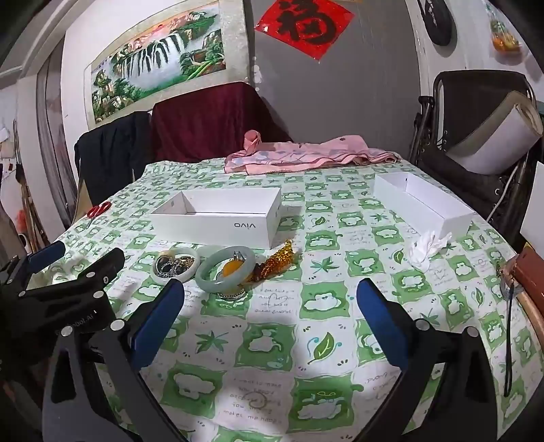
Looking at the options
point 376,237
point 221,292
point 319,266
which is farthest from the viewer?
point 376,237

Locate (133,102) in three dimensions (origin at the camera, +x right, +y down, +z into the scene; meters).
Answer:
(-0.751, -0.662, 0.828)

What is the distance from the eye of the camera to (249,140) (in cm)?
69.0

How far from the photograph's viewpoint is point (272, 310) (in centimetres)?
17.8

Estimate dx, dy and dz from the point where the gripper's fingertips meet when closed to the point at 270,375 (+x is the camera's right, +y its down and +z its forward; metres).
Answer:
(-0.001, 0.073, -0.008)

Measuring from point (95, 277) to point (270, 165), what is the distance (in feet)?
1.571

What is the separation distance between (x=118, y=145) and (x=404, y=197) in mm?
1166

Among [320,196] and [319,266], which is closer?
[319,266]

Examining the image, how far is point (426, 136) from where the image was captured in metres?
0.605

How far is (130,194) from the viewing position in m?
0.541

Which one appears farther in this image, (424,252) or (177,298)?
(424,252)

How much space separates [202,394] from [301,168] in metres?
0.512

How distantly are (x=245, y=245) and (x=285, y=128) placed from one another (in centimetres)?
74.6

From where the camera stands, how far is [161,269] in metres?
0.226

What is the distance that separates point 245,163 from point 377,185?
39.4cm

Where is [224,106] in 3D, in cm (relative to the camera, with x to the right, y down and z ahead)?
(-15.9, -41.0, 64.6)

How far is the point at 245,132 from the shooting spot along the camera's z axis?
684 millimetres

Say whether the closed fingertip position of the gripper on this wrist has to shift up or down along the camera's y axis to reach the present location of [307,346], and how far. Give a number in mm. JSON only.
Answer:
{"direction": "down", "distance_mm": 60}

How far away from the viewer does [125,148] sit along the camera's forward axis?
2.688 ft

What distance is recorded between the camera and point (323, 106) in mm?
776

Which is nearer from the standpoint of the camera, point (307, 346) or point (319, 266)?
point (307, 346)

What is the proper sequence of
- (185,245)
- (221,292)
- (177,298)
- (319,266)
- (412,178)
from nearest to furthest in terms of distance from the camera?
(177,298), (221,292), (319,266), (185,245), (412,178)

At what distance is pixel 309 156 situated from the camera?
0.560 meters

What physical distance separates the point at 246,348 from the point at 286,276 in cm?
9.0

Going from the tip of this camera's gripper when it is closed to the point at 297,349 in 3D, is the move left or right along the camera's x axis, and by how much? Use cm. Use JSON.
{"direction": "right", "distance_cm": 2.0}

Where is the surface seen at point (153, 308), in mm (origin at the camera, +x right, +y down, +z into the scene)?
(-49, 36, 73)

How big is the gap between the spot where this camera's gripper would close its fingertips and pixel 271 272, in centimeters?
9.0
